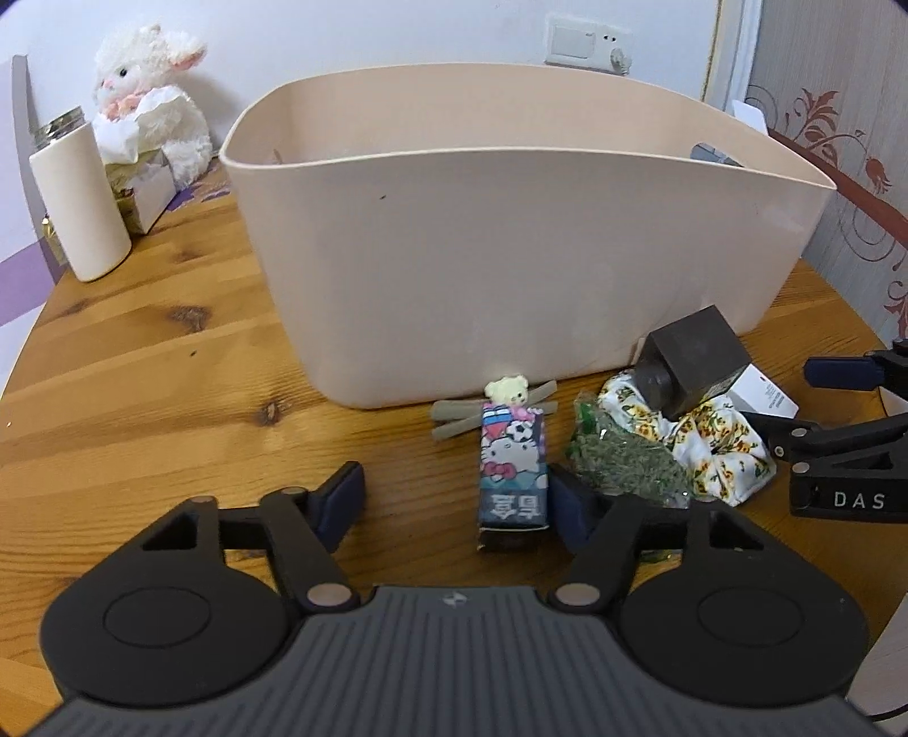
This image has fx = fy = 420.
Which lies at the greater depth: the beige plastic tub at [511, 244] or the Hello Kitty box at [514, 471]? The Hello Kitty box.
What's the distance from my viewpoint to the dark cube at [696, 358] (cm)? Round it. 16 cm.
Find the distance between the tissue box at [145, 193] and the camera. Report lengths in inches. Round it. 12 in.
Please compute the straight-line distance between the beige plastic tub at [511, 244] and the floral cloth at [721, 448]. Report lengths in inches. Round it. 5 in.
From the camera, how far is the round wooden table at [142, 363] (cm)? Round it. 21 cm.
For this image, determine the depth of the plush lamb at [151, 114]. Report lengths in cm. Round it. 31 cm.
